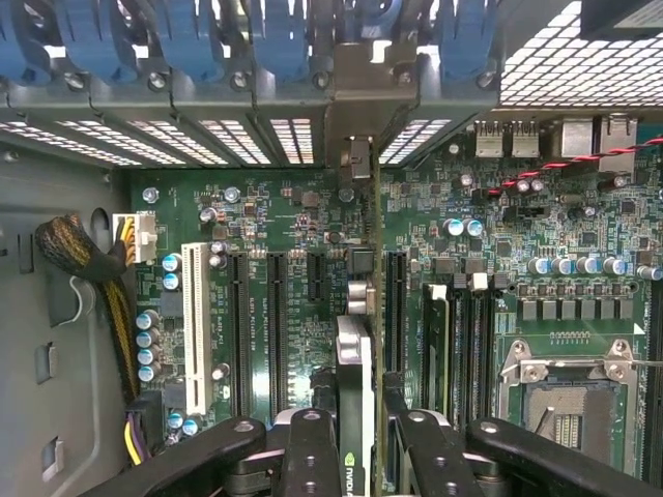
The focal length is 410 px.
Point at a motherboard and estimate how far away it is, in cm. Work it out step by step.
Position in the image: (514, 310)
Edge pixels: (137, 278), (653, 312)
Span in the image = sqrt((653 - 137)^2 + (312 - 278)^2) = 517 px
Real span ≈ 27.6 cm
Depth = focal length * real span / span in the image = 410 * 27.6 / 517 = 21.9 cm
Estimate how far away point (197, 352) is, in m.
0.203
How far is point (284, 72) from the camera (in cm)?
9.5
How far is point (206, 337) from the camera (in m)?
0.207
